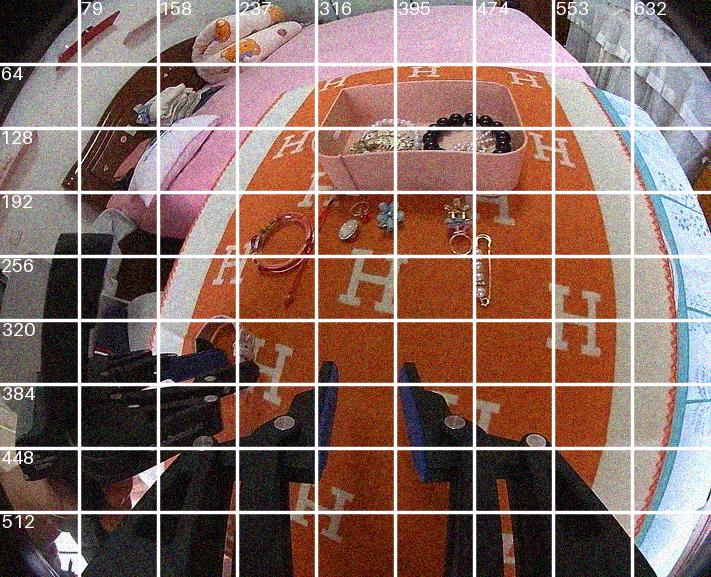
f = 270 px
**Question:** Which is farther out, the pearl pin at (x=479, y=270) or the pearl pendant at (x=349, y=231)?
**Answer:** The pearl pendant

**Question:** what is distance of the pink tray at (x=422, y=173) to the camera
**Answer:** Approx. 7.3 inches

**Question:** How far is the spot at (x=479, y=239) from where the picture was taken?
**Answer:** Approx. 7.1 inches

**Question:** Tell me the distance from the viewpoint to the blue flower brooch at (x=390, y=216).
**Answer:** Approx. 7.8 inches

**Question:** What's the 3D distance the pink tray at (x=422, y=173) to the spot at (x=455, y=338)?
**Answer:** Approx. 4.8 inches

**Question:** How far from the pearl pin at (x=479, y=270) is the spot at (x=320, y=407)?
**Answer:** Approx. 5.4 inches

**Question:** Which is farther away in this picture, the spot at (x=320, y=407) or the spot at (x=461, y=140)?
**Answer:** The spot at (x=461, y=140)

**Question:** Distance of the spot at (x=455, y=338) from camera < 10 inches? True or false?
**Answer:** True

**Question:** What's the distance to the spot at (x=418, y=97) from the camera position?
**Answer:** Approx. 8.6 inches

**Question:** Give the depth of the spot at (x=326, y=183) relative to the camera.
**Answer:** Approx. 9.6 inches

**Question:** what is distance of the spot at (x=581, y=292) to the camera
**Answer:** Approx. 5.8 inches

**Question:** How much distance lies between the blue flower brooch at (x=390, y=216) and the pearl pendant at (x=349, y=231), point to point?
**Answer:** Approx. 1.4 inches

